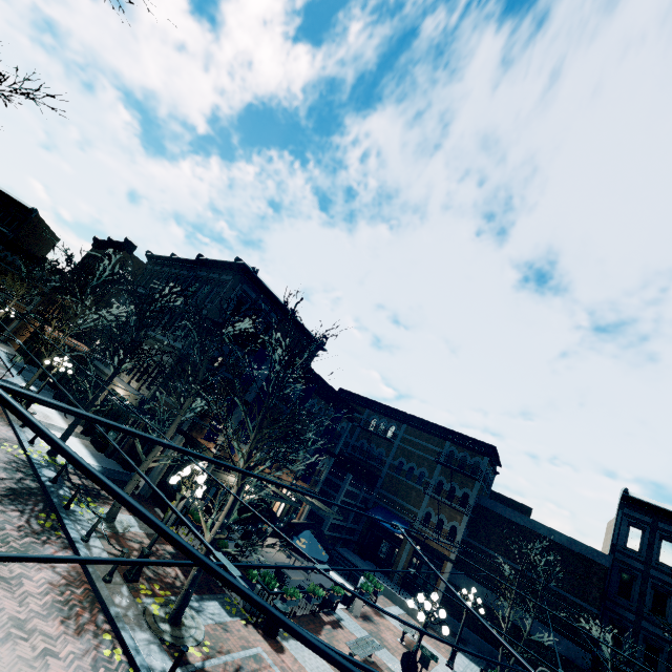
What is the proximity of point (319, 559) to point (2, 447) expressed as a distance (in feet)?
46.5

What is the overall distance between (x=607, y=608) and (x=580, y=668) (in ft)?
12.9

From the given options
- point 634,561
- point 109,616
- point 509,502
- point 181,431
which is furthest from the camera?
point 509,502

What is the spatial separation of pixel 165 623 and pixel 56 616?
2.66 m

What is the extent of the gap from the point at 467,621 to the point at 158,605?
2309cm

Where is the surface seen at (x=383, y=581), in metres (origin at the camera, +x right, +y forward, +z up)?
(3.32, 23.38, -17.06)

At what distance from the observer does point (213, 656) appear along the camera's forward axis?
9.02m

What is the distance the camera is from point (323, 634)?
13.2m

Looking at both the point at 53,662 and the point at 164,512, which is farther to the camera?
the point at 164,512

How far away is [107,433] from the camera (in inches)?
810

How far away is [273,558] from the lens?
18062 millimetres

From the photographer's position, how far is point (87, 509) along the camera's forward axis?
12.6 metres

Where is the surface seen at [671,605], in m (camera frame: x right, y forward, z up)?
(20.39, 20.42, -16.37)

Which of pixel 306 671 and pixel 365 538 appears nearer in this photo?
pixel 306 671

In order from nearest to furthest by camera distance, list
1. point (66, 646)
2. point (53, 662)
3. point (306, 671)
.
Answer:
point (53, 662), point (66, 646), point (306, 671)

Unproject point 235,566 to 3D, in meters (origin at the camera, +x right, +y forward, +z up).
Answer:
(-0.65, 2.19, -1.50)

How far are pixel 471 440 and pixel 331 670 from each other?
19.5 metres

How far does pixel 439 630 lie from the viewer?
70.1 feet

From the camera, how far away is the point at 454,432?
27.7 metres

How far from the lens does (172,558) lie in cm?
1269

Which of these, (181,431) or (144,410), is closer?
(181,431)

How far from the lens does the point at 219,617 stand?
1070cm

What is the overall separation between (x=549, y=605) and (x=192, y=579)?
80.0ft
